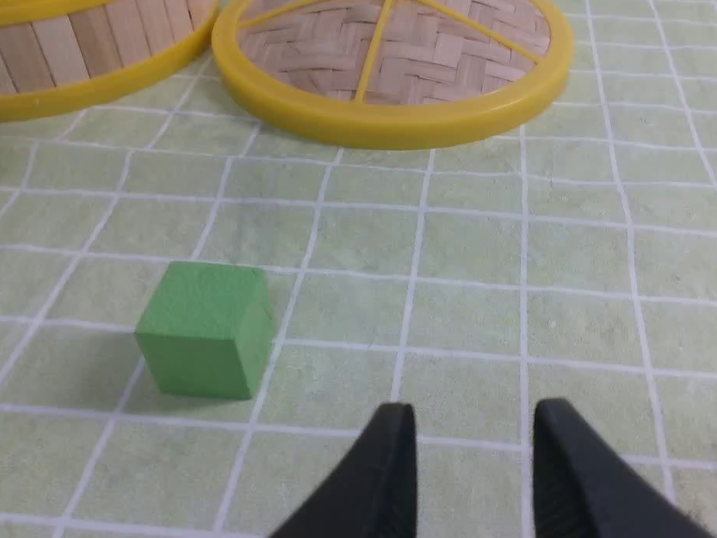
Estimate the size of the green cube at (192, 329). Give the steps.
Real span ≈ 5.1 cm
Edge pixels: (137, 325), (273, 335)
Span in the image = √((273 - 137)² + (335 - 325)²) = 136 px
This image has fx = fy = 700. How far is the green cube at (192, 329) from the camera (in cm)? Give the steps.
Depth = focal length · real span / span in the image = 700 · 5.1 / 136 = 26.2 cm
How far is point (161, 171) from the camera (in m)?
0.36
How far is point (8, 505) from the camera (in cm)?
23.1
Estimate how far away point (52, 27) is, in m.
0.37
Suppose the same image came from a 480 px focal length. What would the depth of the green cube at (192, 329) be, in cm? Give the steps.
Depth = focal length · real span / span in the image = 480 · 5.1 / 136 = 18.0 cm
